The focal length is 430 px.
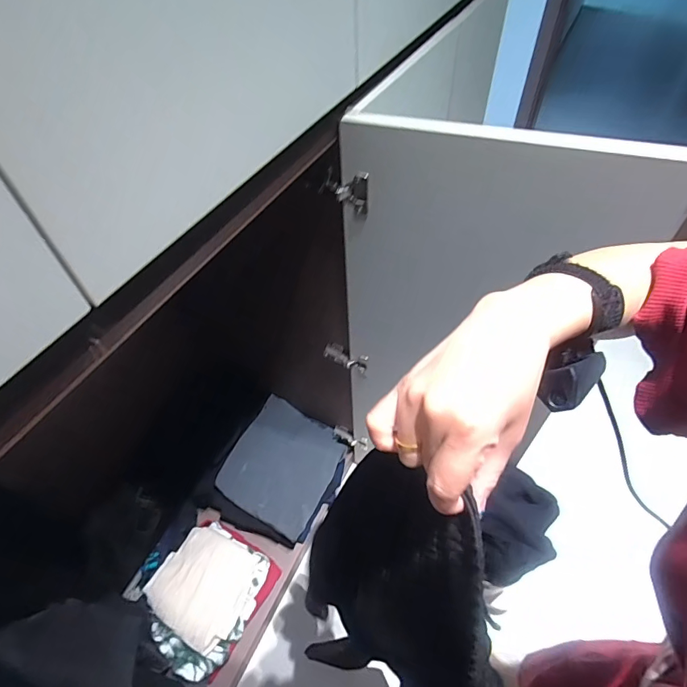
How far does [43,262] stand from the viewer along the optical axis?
74.8cm

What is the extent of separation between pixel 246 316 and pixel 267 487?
0.469m

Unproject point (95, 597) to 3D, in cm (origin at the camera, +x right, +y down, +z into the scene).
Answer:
(-47.3, 48.5, 81.9)

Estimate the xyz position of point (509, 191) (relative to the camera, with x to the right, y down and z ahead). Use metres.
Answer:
(0.205, -0.188, 0.533)

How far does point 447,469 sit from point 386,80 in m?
0.626

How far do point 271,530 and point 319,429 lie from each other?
0.295 m

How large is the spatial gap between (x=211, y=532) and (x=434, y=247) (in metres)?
0.853

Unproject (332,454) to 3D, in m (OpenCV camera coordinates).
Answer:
(-0.030, 0.313, 1.215)

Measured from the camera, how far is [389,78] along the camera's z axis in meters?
0.642

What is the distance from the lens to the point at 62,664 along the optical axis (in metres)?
0.508

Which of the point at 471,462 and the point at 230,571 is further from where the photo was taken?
the point at 230,571

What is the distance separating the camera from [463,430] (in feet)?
0.673

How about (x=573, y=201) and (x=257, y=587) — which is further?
(x=257, y=587)

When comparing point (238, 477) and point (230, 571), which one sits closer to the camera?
point (230, 571)

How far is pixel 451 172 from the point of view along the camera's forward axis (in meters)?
0.530

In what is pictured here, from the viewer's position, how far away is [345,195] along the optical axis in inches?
24.18

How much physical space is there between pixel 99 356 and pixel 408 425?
0.251m

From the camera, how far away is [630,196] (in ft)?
1.650

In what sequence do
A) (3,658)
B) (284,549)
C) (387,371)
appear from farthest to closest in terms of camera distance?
(284,549), (387,371), (3,658)

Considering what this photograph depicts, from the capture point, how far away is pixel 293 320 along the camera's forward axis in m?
1.007

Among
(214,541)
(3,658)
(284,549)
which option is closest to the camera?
(3,658)

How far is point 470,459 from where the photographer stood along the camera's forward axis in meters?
0.208

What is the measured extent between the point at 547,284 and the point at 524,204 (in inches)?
11.89
